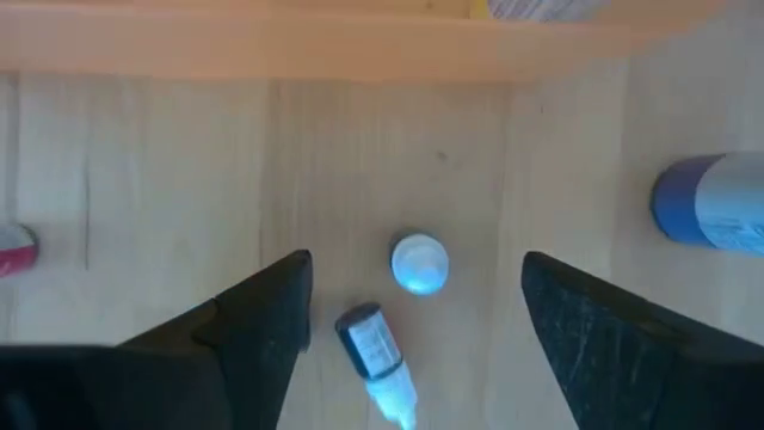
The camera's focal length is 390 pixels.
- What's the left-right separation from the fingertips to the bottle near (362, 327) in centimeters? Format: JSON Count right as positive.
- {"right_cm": -1.8}
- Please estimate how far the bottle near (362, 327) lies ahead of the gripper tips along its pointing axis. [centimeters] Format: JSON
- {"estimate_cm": 1.8}
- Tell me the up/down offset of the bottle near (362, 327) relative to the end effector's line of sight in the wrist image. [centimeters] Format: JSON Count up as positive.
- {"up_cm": -3.0}
